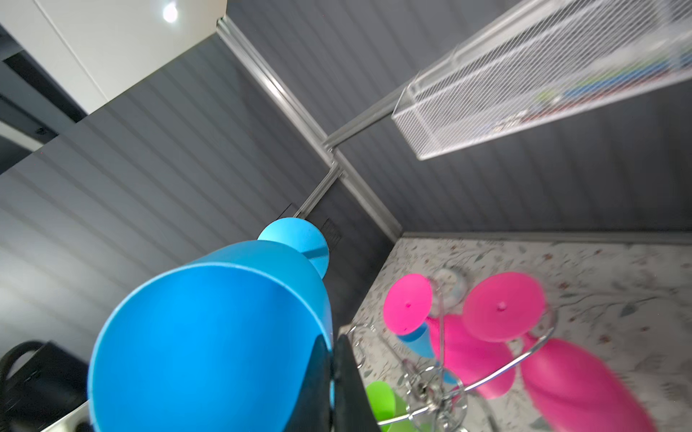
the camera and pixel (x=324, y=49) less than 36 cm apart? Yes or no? No
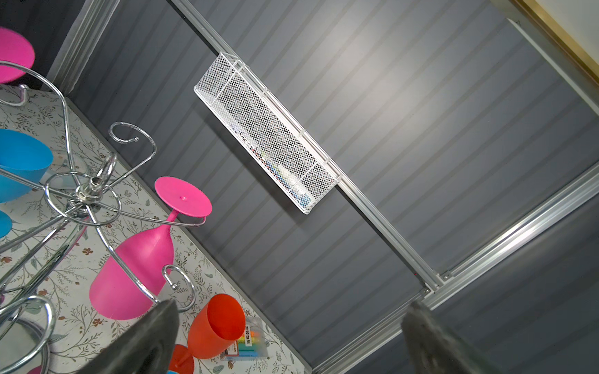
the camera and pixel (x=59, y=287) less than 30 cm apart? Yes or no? No
